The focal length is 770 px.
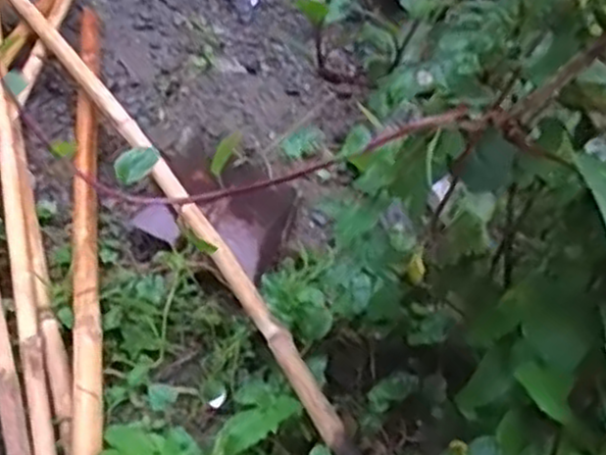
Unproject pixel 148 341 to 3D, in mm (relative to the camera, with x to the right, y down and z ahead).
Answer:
(-223, 165, 1098)

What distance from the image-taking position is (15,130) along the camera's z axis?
1262 mm

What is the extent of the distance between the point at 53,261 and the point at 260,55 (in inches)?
25.12

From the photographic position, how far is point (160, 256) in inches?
45.51

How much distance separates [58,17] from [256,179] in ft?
1.842

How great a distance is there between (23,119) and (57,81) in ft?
0.422

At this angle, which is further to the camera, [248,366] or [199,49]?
[199,49]

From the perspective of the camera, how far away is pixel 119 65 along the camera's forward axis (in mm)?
1453

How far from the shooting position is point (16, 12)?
1.438 metres

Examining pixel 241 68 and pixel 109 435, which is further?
pixel 241 68

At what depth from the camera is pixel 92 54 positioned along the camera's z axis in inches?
56.42

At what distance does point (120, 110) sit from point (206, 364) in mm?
470

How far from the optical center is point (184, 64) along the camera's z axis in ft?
4.884

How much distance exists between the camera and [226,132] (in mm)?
1408

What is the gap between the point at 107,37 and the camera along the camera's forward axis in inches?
58.89

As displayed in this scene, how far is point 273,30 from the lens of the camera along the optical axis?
1.585 metres

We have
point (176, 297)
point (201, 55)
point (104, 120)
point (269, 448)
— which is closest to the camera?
point (269, 448)

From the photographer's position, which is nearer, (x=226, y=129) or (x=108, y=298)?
(x=108, y=298)

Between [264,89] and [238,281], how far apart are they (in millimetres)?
514

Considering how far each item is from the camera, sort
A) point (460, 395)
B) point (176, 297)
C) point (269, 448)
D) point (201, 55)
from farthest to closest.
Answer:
1. point (201, 55)
2. point (176, 297)
3. point (269, 448)
4. point (460, 395)

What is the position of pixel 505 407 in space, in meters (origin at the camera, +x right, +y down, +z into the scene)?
(0.219, 0.196, 0.865)

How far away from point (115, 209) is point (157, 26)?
0.475 metres

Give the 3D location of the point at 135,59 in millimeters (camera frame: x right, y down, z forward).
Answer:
(-323, -326, 1472)
